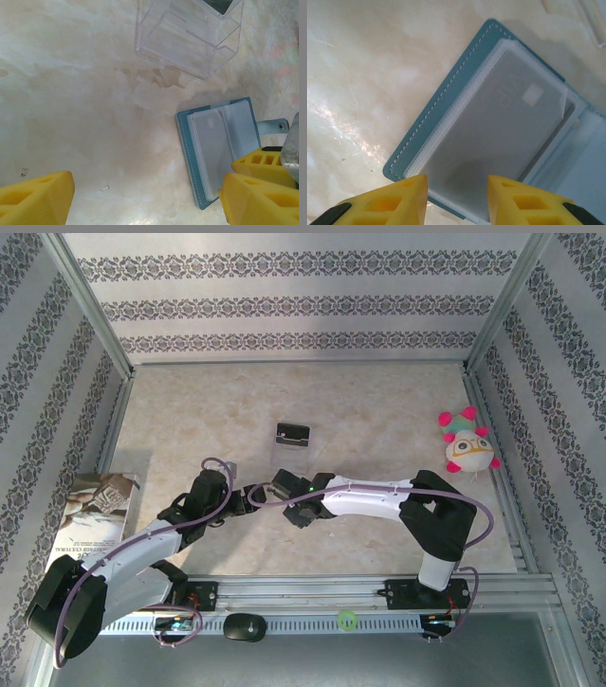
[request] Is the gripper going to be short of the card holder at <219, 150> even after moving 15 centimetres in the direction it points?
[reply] nope
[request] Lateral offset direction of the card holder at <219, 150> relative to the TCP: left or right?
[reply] right
